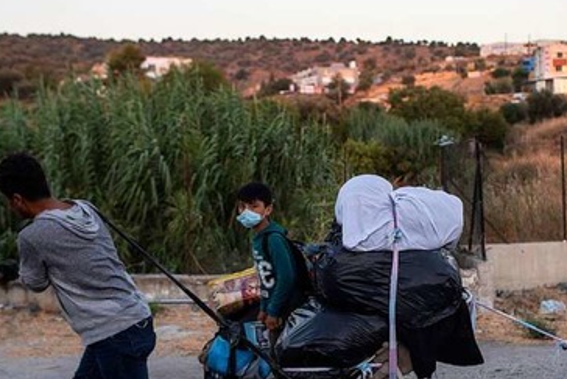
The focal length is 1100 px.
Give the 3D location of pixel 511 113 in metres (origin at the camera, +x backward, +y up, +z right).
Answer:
(-57.01, 3.97, 11.85)

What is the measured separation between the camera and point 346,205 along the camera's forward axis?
632cm

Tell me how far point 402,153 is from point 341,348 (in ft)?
72.4

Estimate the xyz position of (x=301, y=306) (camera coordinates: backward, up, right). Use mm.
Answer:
(-6645, -706, 108)

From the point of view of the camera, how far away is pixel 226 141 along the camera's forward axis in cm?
1477

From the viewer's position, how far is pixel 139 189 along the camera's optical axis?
14004 mm

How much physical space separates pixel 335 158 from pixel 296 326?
33.5 ft

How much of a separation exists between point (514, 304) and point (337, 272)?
24.5 ft

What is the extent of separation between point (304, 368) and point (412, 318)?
67cm

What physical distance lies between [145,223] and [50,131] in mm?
1808

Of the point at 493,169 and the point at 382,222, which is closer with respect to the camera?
the point at 382,222

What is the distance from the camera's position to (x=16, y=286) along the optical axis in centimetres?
1245

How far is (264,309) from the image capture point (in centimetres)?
675

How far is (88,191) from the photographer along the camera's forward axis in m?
14.2

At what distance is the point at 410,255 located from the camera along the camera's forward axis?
628 centimetres

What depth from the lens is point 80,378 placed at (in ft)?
19.6

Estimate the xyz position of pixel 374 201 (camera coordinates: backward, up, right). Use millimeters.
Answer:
(-6302, -71, 522)

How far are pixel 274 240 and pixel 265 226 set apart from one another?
0.19m

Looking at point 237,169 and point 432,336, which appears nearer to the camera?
point 432,336

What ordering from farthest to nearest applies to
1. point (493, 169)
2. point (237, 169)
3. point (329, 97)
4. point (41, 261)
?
point (329, 97)
point (493, 169)
point (237, 169)
point (41, 261)

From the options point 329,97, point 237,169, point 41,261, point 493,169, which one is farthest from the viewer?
point 329,97

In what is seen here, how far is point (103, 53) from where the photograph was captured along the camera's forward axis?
75571 mm

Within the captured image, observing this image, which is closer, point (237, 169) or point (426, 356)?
point (426, 356)
